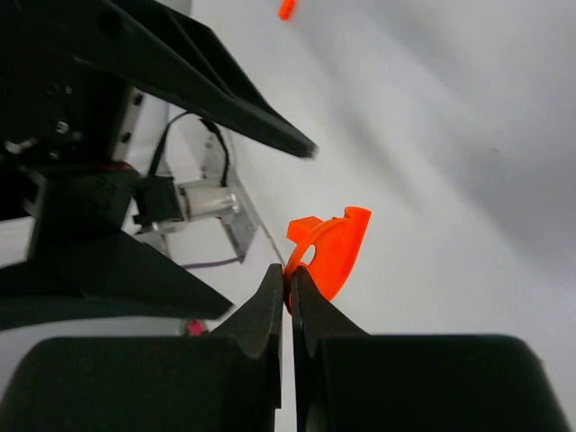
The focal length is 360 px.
**Question:** please estimate depth for the flat round orange lego at (333, 252)
I need it in centimetres.
**Answer:** The distance between the camera and the flat round orange lego at (333, 252) comes out to 15.6 cm.

**Question:** please estimate depth for pixel (104, 403)
I need it in centimetres.
**Answer:** The distance between the camera and pixel (104, 403) comes out to 3.0 cm.

**Question:** please estimate depth for pixel (324, 18)
I need it in centimetres.
**Answer:** The distance between the camera and pixel (324, 18) comes out to 32.8 cm.

**Question:** please estimate depth for pixel (228, 151)
I need it in centimetres.
**Answer:** The distance between the camera and pixel (228, 151) comes out to 55.0 cm.

